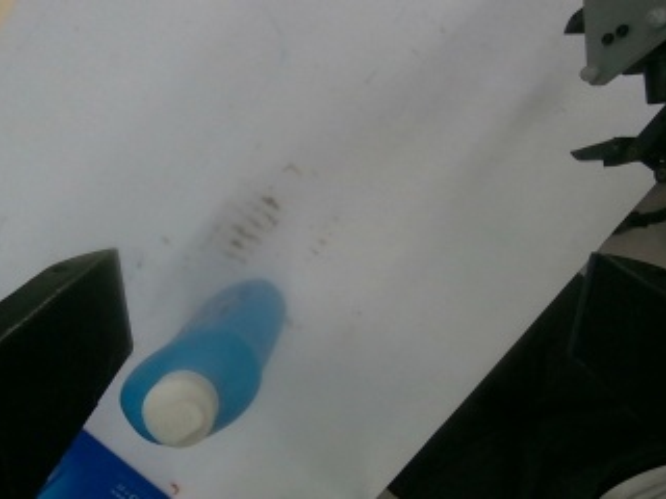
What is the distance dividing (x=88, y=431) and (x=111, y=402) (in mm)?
37

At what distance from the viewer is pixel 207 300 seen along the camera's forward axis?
1.250 feet

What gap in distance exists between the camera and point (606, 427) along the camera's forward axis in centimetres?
47.9

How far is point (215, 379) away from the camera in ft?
0.687

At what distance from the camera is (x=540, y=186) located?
1.259ft

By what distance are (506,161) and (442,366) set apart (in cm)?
18.2

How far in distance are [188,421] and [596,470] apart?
0.454 m

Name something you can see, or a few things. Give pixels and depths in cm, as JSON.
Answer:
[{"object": "blue bottle", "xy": [211, 360], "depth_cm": 21.6}, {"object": "white cap", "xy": [177, 406], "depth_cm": 19.0}]

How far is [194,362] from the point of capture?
21.2 centimetres

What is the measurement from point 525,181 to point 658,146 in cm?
14.6

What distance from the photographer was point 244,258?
14.97 inches

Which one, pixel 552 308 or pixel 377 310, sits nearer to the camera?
pixel 377 310

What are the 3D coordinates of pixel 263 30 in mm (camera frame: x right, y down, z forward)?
(-57, -178, 362)

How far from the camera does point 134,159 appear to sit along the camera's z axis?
0.368 metres

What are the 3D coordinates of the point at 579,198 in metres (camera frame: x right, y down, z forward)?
(0.203, -0.042, 0.386)

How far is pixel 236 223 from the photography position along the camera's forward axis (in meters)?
0.377

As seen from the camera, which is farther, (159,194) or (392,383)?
(392,383)

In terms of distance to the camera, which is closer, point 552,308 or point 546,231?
point 546,231
